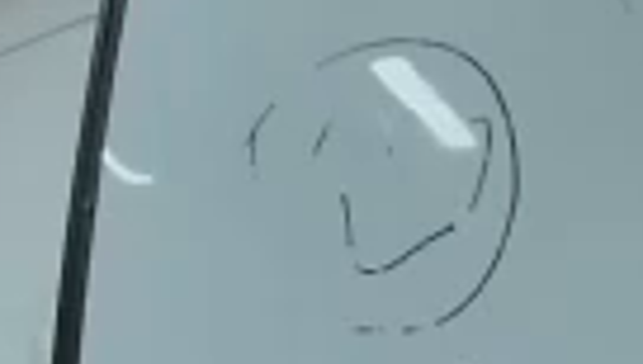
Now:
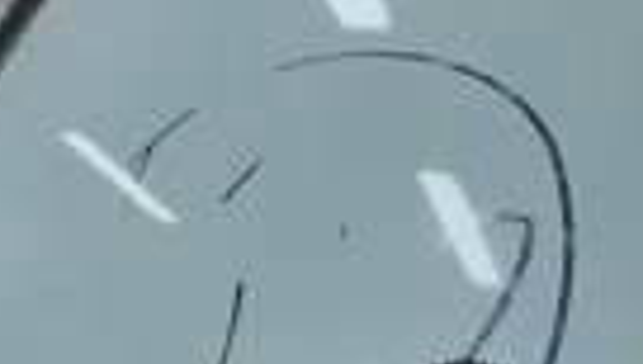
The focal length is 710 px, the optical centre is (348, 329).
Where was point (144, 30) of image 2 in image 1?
[210, 60]
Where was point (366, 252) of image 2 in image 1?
[407, 158]
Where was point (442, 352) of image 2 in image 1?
[462, 198]
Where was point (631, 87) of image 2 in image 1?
[521, 32]
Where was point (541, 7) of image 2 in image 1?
out of view
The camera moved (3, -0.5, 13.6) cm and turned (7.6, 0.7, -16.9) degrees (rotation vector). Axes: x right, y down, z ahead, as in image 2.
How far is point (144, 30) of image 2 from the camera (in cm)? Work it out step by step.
Match in image 1: (210, 60)
Lens distortion: too large to triangulate
Depth by eye ≈ 22.4 cm
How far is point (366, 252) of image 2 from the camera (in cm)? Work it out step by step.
Match in image 1: (407, 158)
Lens distortion: small
Without the rotation = (407, 158) rotated by (-7.6, -0.7, 16.9) degrees = (430, 276)
Parallax in x = 430 - 366 = 64 px
Pixels from centre = 430 - 348 = 82 px
Depth = (focal length × move right - pixels from centre × move ahead) / parallax = (710 × 3 - 82 × 13.6) / 64 = (2130 - 1115.2) / 64 = 1014.8 / 64 = 15.9 cm
